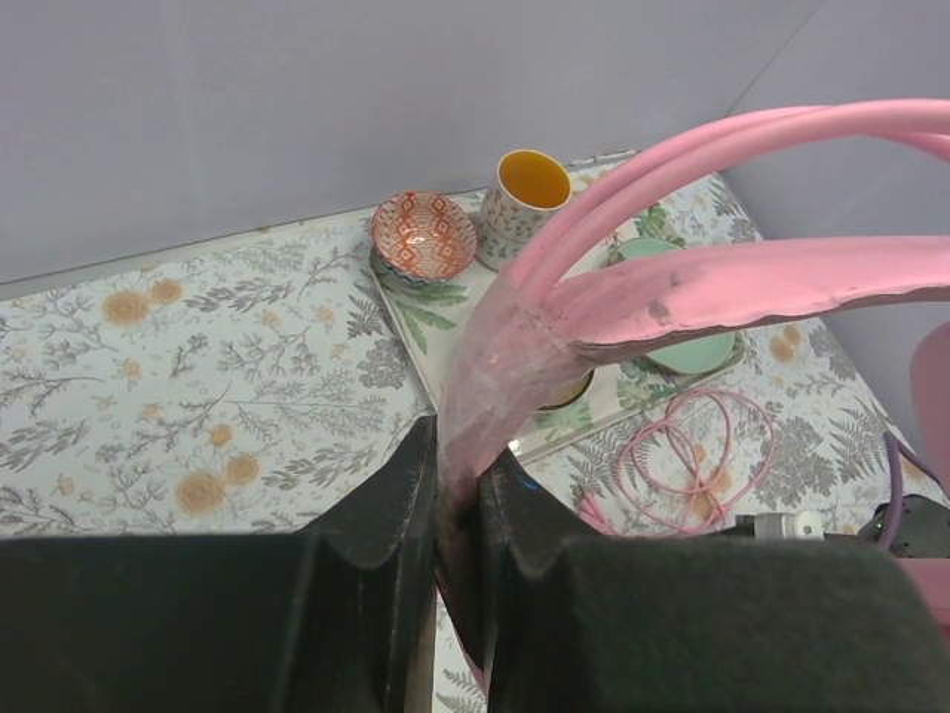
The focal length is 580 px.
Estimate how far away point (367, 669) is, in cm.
5.9
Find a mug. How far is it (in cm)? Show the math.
Pixel: (529, 192)
Endpoints: (479, 238), (554, 159)
Size in pixels = √((554 − 479)² + (238 − 159)²) = 109 px
Real size ≈ 12.0 cm
Distance from the camera = focal length × real size ÷ size in pixels = 580 × 12.0 ÷ 109 = 63.9 cm
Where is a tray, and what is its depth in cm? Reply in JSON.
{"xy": [431, 315], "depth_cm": 66.3}
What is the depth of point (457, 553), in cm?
10.7
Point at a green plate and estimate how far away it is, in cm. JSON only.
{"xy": [701, 355], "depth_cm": 73.5}
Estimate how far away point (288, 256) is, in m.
0.65
